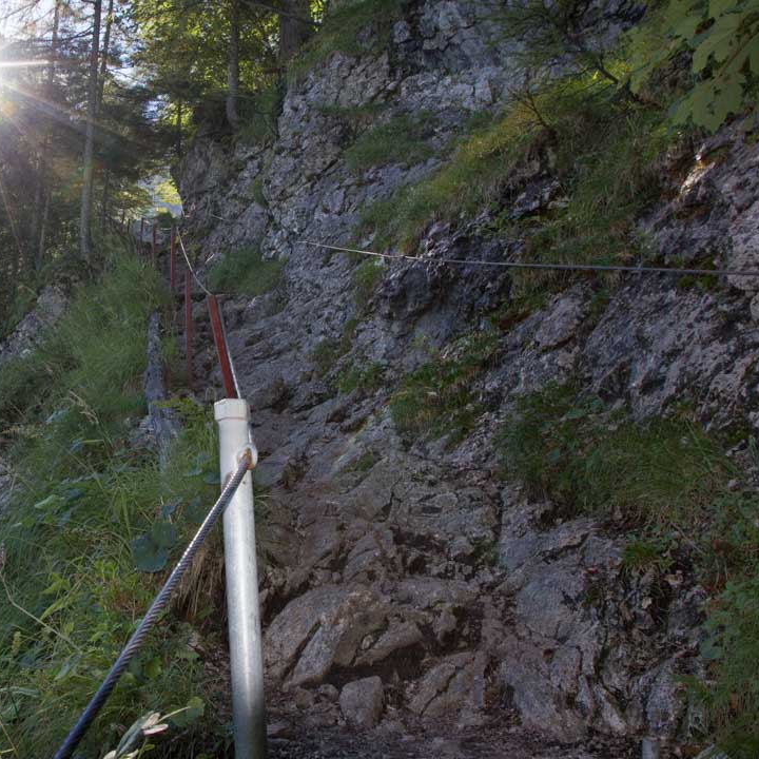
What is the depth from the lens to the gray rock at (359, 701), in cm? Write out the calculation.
Edges: (365, 677), (365, 727)
Physical span across the view ≈ 21.4 cm
Apparent span = 727 − 677 = 50 px
Focal length ≈ 660 px
Distance from the camera = focal length × physical span / apparent span = 660 × 21.4 / 50 = 282.5 cm
